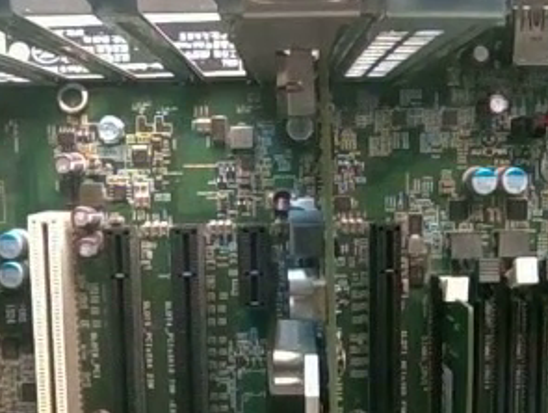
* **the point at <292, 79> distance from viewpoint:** 16.0 cm.
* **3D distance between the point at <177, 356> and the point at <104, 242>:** 4.2 cm.
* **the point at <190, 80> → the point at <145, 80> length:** 1.4 cm.
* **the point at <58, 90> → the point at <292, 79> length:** 9.8 cm.
